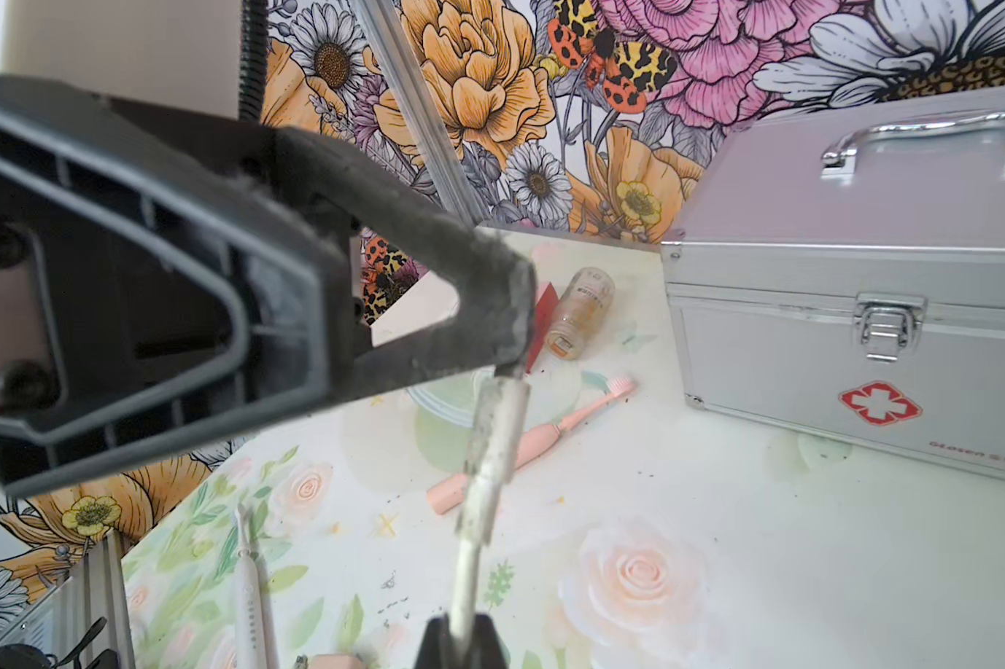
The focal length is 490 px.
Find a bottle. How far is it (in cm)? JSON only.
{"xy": [580, 314], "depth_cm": 51.9}
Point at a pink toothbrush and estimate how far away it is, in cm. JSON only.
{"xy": [448, 493], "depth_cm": 46.7}
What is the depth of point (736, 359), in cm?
36.8
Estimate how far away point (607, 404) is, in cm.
47.3
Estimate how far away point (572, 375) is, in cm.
51.7
